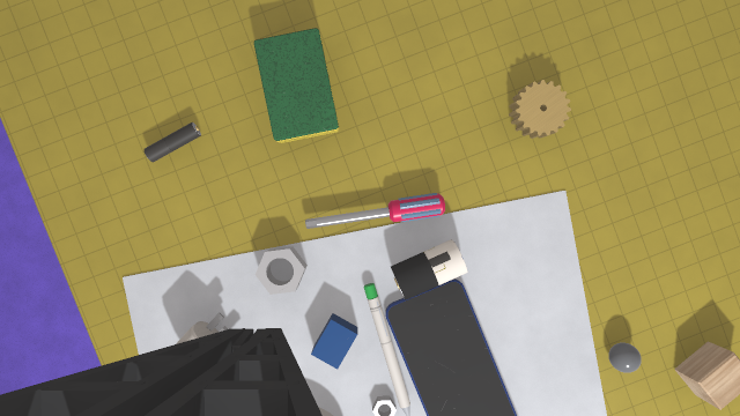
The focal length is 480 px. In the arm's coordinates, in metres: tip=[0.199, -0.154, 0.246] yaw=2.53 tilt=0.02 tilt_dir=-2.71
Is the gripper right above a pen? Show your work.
Pen: at (387, 348)
Going straight down, the gripper lands at: (330, 244)
Error right in the picture ~ 0.054 m
Error up in the picture ~ -0.094 m
Picture right, in the arm's axes = (cos(yaw), sin(yaw)) = (cos(2.53), sin(2.53)) = (-0.819, 0.574)
Picture up, in the arm's axes = (-sin(yaw), cos(yaw)) = (-0.574, -0.819)
Move = error right * picture right + error up * picture up = 0.054 * (-0.819, 0.574) + (-0.094) * (-0.574, -0.819) = (0.010, 0.108) m
Target = tip + move = (0.199, -0.154) + (0.010, 0.108) = (0.209, -0.046) m
Length of the move = sqrt(0.010**2 + 0.108**2) = 0.108 m
Lined up (within 0.02 m)? 0.108 >= 0.02, so no
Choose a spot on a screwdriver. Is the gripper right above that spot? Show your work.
Screwdriver: at (393, 212)
Going straight down, the gripper lands at: (330, 244)
Error right in the picture ~ 0.058 m
Error up in the picture ~ 0.031 m
Picture right, in the arm's axes = (cos(yaw), sin(yaw)) = (cos(2.53), sin(2.53)) = (-0.819, 0.574)
Picture up, in the arm's axes = (-sin(yaw), cos(yaw)) = (-0.574, -0.819)
Move = error right * picture right + error up * picture up = 0.058 * (-0.819, 0.574) + 0.031 * (-0.574, -0.819) = (-0.065, 0.008) m
Target = tip + move = (0.199, -0.154) + (-0.065, 0.008) = (0.134, -0.146) m
Length of the move = sqrt((-0.065)**2 + 0.008**2) = 0.065 m
Lined up (within 0.02 m)? 0.065 >= 0.02, so no
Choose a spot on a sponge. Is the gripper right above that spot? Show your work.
Sponge: at (296, 86)
Going straight down, the gripper lands at: (330, 244)
Error right in the picture ~ -0.027 m
Error up in the picture ~ 0.141 m
Picture right, in the arm's axes = (cos(yaw), sin(yaw)) = (cos(2.53), sin(2.53)) = (-0.819, 0.574)
Picture up, in the arm's axes = (-sin(yaw), cos(yaw)) = (-0.574, -0.819)
Move = error right * picture right + error up * picture up = -0.027 * (-0.819, 0.574) + 0.141 * (-0.574, -0.819) = (-0.059, -0.131) m
Target = tip + move = (0.199, -0.154) + (-0.059, -0.131) = (0.140, -0.285) m
Length of the move = sqrt((-0.059)**2 + (-0.131)**2) = 0.144 m
Lined up (within 0.02 m)? 0.144 >= 0.02, so no
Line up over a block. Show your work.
Block: at (334, 341)
Going straight down, the gripper lands at: (330, 244)
Error right in the picture ~ 0.006 m
Error up in the picture ~ -0.084 m
Picture right, in the arm's axes = (cos(yaw), sin(yaw)) = (cos(2.53), sin(2.53)) = (-0.819, 0.574)
Picture up, in the arm's axes = (-sin(yaw), cos(yaw)) = (-0.574, -0.819)
Move = error right * picture right + error up * picture up = 0.006 * (-0.819, 0.574) + (-0.084) * (-0.574, -0.819) = (0.043, 0.072) m
Target = tip + move = (0.199, -0.154) + (0.043, 0.072) = (0.242, -0.082) m
Length of the move = sqrt(0.043**2 + 0.072**2) = 0.084 m
Lined up before the move (within 0.02 m)? 0.084 >= 0.02, so no
